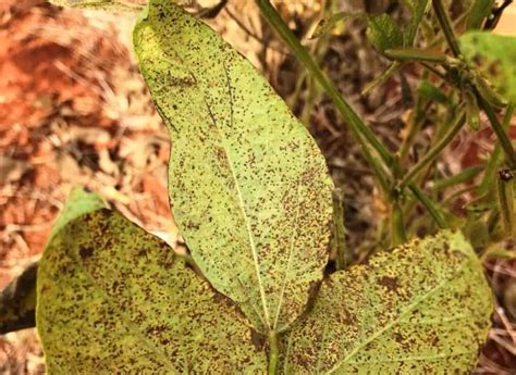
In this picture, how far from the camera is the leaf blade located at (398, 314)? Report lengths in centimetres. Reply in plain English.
The distance between the lens and the leaf blade located at (398, 314) is 34.9 centimeters.
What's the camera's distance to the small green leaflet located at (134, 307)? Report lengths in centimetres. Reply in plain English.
The distance from the camera to the small green leaflet located at (134, 307) is 33.8 centimeters.
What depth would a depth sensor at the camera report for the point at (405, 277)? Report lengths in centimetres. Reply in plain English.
The range from the camera to the point at (405, 277) is 34.9 centimeters.
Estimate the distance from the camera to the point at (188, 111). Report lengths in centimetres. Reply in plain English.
The range from the camera to the point at (188, 111) is 35.5 centimeters.
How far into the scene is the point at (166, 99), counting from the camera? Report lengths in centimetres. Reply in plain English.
The camera sees the point at (166, 99) at a depth of 35.4 centimeters.
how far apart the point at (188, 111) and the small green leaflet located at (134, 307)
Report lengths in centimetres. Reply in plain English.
The estimated distance from the small green leaflet located at (134, 307) to the point at (188, 111) is 5.8 centimeters.
